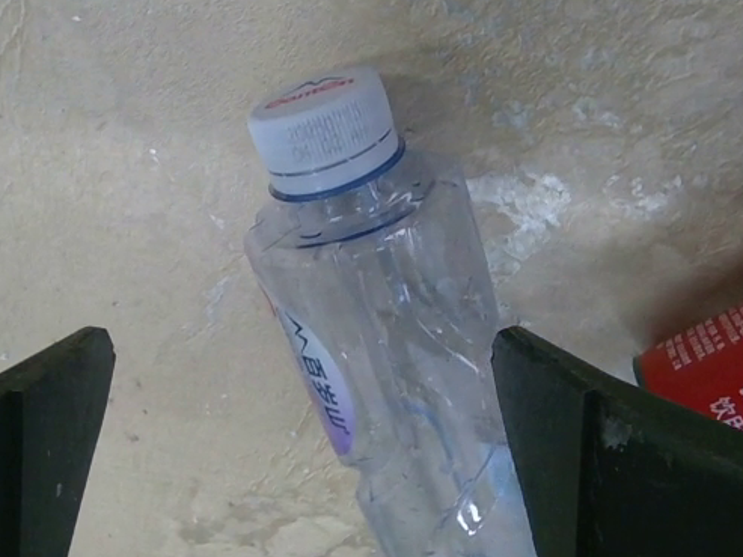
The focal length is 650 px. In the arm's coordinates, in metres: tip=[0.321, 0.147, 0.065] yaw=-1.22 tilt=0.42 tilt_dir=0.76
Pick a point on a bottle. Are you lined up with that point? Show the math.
Bottle: at (363, 241)
Going straight down, the gripper lands at: (302, 335)
Error right in the image ≈ 0.013 m
Error up in the image ≈ 0.024 m
Image right, in the arm's axes = (cos(yaw), sin(yaw)) = (cos(-1.22), sin(-1.22)) = (0.344, -0.939)
Image up, in the arm's axes = (-sin(yaw), cos(yaw)) = (0.939, 0.344)
Move = error right × image right + error up × image up = 0.013 × (0.344, -0.939) + 0.024 × (0.939, 0.344) = (0.027, -0.004) m
Goal = tip + move = (0.321, 0.147) + (0.027, -0.004) = (0.348, 0.143) m
Length of the move = √(0.027² + (-0.004)²) = 0.027 m
Lined up (within 0.02 m)? 0.027 ≥ 0.02, so no
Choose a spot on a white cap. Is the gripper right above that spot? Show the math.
White cap: at (324, 134)
Going straight down, the gripper lands at: (302, 335)
Error right in the image ≈ 0.004 m
Error up in the image ≈ 0.045 m
Image right, in the arm's axes = (cos(yaw), sin(yaw)) = (cos(-1.22), sin(-1.22)) = (0.344, -0.939)
Image up, in the arm's axes = (-sin(yaw), cos(yaw)) = (0.939, 0.344)
Move = error right × image right + error up × image up = 0.004 × (0.344, -0.939) + 0.045 × (0.939, 0.344) = (0.044, 0.012) m
Goal = tip + move = (0.321, 0.147) + (0.044, 0.012) = (0.365, 0.159) m
Length of the move = √(0.044² + 0.012²) = 0.046 m
Lined up (within 0.02 m)? 0.046 ≥ 0.02, so no
